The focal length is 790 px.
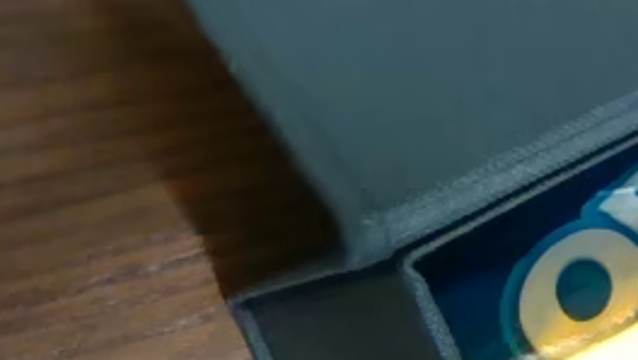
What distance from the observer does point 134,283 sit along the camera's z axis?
163mm

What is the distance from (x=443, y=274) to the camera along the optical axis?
12.4 cm

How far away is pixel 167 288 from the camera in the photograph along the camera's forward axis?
0.539 feet

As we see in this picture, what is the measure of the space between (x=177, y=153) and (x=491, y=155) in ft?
0.302

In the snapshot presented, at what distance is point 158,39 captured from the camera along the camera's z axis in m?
0.174

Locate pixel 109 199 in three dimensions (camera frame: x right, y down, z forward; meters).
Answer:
(-0.041, 0.004, 0.164)

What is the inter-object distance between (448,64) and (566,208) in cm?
4.2

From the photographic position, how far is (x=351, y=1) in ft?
0.340

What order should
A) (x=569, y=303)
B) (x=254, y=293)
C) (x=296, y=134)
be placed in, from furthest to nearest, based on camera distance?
(x=254, y=293) > (x=569, y=303) > (x=296, y=134)

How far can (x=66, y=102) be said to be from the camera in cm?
16.6

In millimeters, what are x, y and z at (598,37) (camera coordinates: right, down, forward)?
(38, -19, 103)

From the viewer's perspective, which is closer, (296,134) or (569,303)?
(296,134)

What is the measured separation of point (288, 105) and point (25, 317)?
86 mm

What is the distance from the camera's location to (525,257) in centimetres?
12.3

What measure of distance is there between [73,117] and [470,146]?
98mm

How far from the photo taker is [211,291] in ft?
0.547

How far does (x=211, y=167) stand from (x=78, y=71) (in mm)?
32

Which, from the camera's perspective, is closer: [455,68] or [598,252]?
[455,68]

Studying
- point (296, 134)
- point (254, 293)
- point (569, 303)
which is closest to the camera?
point (296, 134)

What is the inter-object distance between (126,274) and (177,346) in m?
0.018

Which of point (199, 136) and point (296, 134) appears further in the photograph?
point (199, 136)

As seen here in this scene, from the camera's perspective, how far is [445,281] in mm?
124

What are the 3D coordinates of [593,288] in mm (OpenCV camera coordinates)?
(44, 18, 121)
